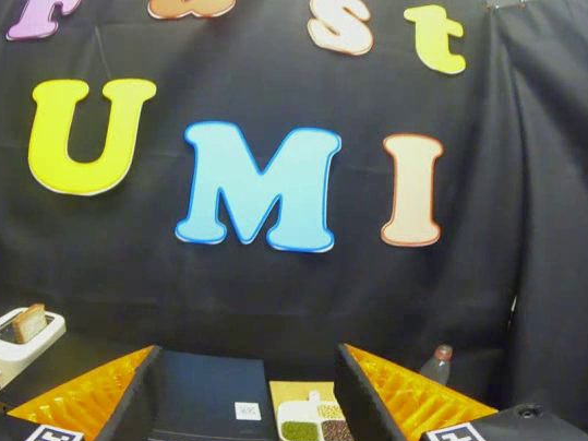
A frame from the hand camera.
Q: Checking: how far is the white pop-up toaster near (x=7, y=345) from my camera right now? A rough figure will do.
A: about 0.38 m
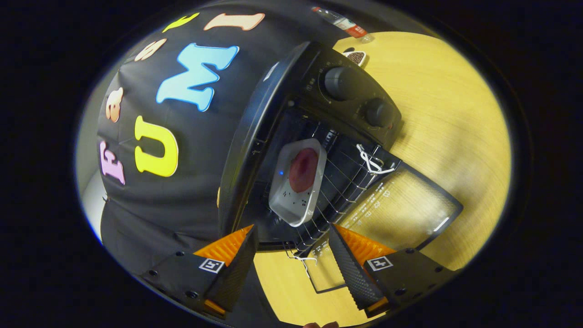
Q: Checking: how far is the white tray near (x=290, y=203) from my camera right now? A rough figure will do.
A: about 0.28 m
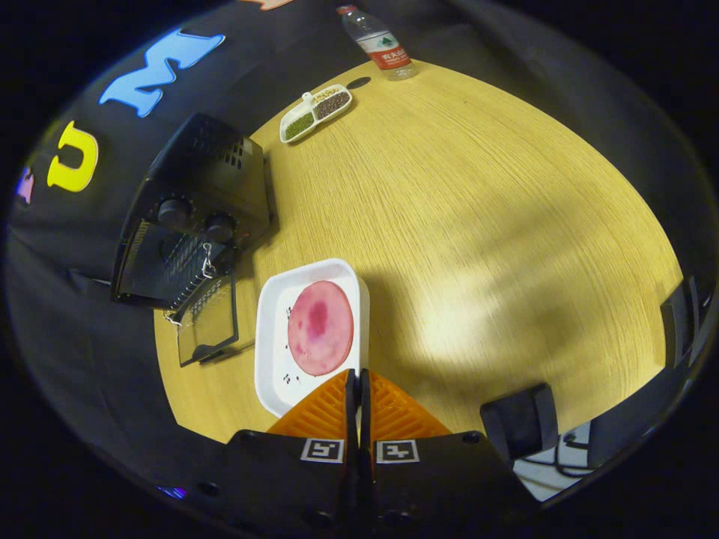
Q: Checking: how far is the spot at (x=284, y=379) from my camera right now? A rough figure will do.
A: about 0.19 m
